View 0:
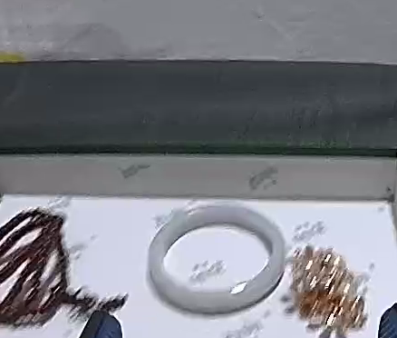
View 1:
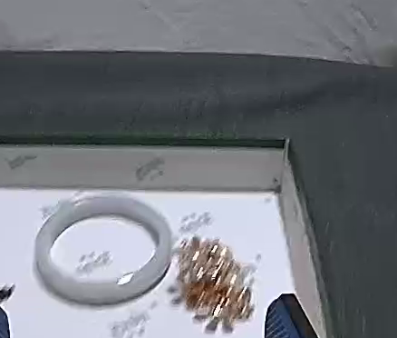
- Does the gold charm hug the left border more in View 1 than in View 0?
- Yes
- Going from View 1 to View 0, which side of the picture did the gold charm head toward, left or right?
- Right
